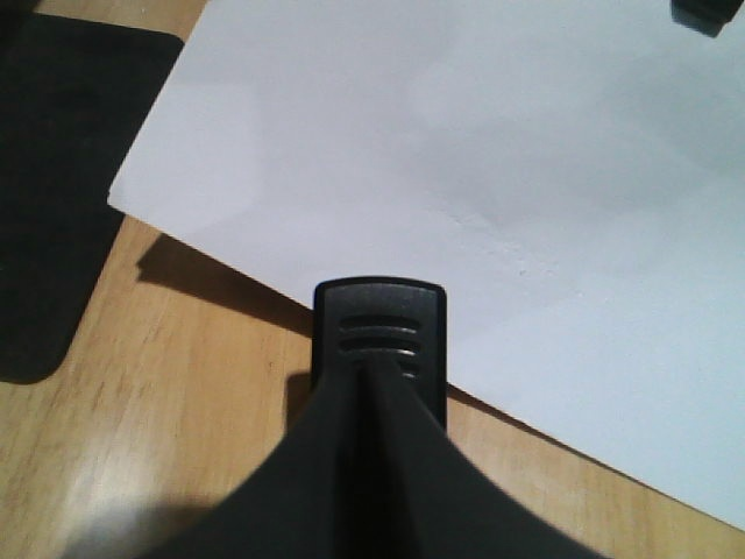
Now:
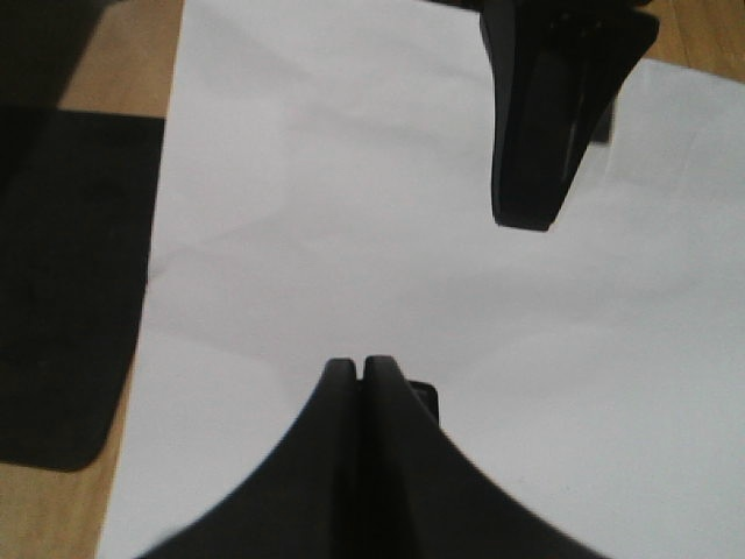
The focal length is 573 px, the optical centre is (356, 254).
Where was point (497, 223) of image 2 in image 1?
moved
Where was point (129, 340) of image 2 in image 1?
[98, 252]
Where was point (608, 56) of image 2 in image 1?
moved
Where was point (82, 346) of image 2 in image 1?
[45, 255]
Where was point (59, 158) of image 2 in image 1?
[33, 63]
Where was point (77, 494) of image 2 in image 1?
[31, 407]
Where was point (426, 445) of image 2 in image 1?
on the gripper
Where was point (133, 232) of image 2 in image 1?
[109, 142]
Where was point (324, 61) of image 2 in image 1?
out of view
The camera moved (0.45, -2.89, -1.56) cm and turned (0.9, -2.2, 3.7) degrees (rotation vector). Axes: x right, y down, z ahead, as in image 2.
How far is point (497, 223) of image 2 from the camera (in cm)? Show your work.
Match in image 1: it moved, so can't triangulate
Depth ≈ 22.4 cm
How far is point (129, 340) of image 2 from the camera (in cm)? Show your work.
Match in image 1: (98, 252)
Lens distortion: small
With the camera's turn undone = (98, 252) rotated by (-0.9, 2.2, -3.7) degrees = (125, 277)
Shift in y = 277 − 340 = -63 px
Pixels from centre = 277 − 254 = 23 px
Depth = (focal length × move down − pixels from centre × move ahead) ÷ shift = (573 × (-2.89) − 23 × (-1.56)) ÷ (-63) = (-1655.97 − (-35.88)) ÷ (-63) = -1620.09 ÷ (-63) = 25.7 cm
